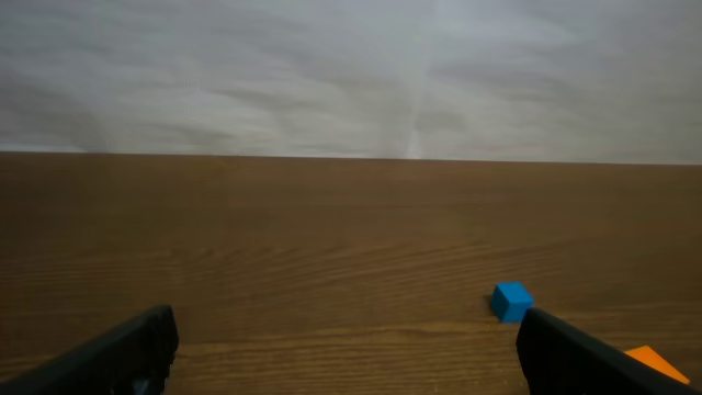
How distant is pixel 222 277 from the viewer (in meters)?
0.358

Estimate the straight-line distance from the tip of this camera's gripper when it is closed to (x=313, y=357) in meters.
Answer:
0.215

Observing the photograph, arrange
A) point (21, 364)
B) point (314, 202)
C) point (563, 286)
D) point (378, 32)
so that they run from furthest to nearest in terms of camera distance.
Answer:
point (378, 32), point (314, 202), point (563, 286), point (21, 364)

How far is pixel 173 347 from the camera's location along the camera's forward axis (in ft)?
0.325

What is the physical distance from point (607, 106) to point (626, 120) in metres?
0.066

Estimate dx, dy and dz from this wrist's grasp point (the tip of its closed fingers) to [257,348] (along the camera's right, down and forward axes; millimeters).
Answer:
(-71, 88, 195)

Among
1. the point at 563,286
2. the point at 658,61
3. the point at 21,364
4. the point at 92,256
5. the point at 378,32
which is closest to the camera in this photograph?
the point at 21,364

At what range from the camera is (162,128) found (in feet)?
1.896

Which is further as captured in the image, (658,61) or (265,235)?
(658,61)

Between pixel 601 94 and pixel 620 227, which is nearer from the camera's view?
pixel 620 227

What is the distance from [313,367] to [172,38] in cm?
48.9

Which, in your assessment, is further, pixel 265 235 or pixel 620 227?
pixel 620 227

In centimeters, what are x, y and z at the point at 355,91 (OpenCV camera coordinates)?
(2.2, -18.0, 60.1)

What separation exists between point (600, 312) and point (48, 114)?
2.543ft

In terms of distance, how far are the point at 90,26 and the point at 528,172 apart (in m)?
0.755

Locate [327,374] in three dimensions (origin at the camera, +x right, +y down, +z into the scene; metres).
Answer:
(-0.012, 0.137, 0.276)

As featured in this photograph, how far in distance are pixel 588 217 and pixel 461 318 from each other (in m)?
0.344

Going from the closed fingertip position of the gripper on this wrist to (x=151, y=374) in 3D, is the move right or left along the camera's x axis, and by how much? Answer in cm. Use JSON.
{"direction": "left", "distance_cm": 4.8}

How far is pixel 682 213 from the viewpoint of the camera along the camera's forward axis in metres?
0.590

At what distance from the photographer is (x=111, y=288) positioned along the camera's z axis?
33.2 centimetres

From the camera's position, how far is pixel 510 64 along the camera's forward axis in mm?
620

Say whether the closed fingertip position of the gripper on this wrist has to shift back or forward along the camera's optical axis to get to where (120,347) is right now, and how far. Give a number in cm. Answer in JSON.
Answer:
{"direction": "back", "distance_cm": 1.9}

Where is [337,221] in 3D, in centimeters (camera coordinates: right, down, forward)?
(-0.8, 3.0, 46.9)

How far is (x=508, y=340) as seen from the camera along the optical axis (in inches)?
12.64

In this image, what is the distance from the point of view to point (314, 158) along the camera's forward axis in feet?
2.102

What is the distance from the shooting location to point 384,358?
0.964 ft

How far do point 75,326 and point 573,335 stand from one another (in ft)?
1.168
